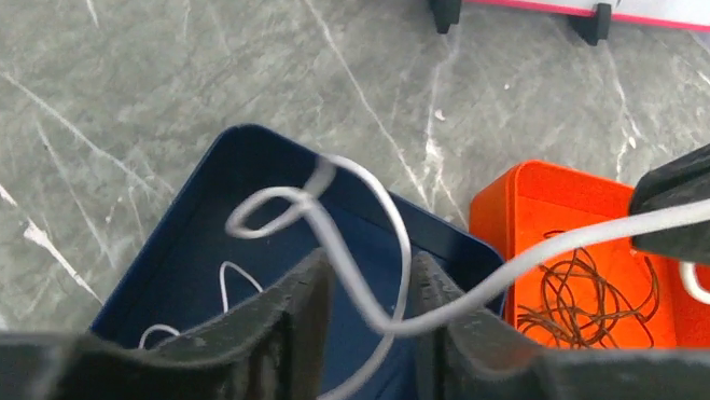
To grab the orange tray seen at (544,197), should the gripper move toward the right or left side of the image?
Answer: right
From the camera's own point of view, is the navy tray seen at (167,291) toward its right or left?
Answer: left
